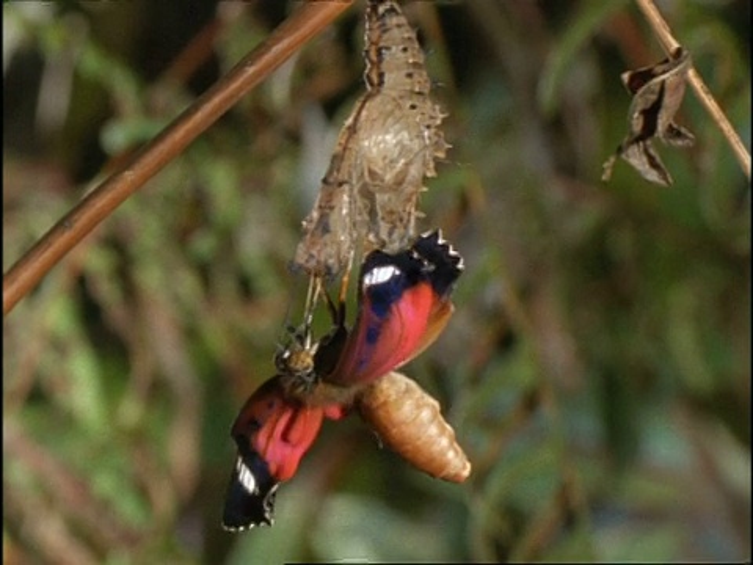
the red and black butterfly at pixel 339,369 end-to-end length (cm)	4
